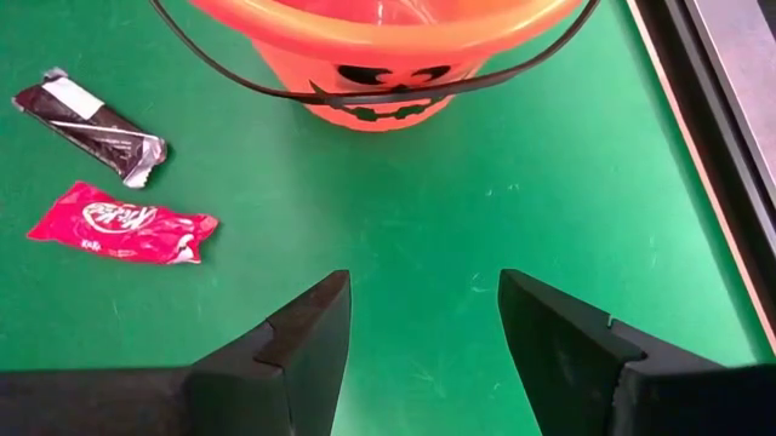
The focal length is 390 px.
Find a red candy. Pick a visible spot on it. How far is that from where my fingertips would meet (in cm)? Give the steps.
Where the fingertips would meet: pixel (433, 285), depth ≈ 10.9 cm
Red candy: pixel (121, 224), depth ≈ 18.9 cm
Forward = object depth - fingertip depth = 18.9 - 10.9 = 8.0 cm
Right of the fingertips ≈ -14.3 cm
Down from the fingertips ≈ -1.6 cm
Distance = √(forward² + right² + down²) = √(8.0² + (-14.3)² + (-1.6)²) = 16.5 cm
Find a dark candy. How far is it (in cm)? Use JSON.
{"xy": [90, 127], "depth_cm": 20.6}
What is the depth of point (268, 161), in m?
0.23
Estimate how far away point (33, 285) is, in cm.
20.3
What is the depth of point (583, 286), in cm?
22.8
